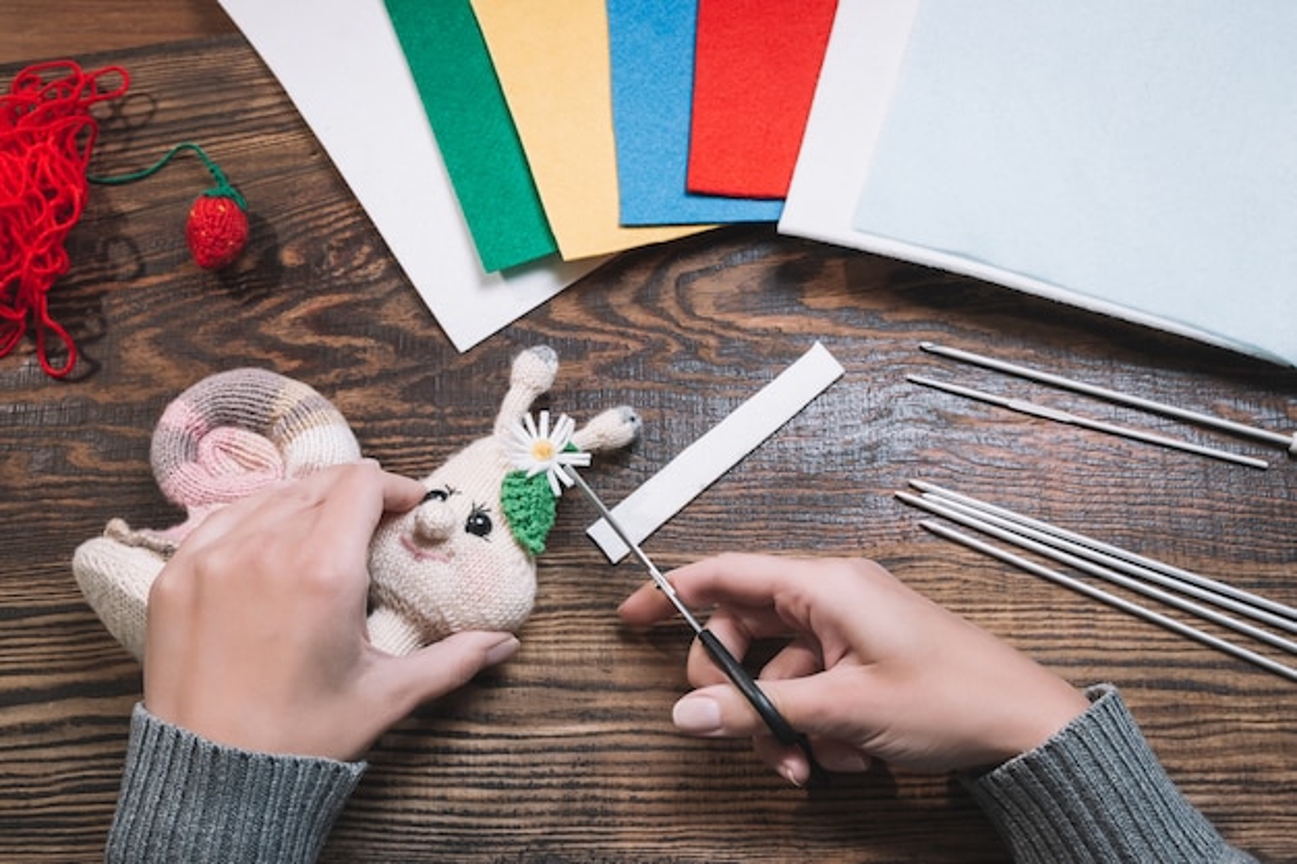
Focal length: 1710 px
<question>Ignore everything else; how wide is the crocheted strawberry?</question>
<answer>about 25 mm</answer>
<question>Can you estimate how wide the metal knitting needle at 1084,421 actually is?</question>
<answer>about 4 mm</answer>
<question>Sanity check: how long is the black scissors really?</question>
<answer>about 142 mm</answer>
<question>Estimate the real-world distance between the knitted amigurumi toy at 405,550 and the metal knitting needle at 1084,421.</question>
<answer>about 276 mm</answer>
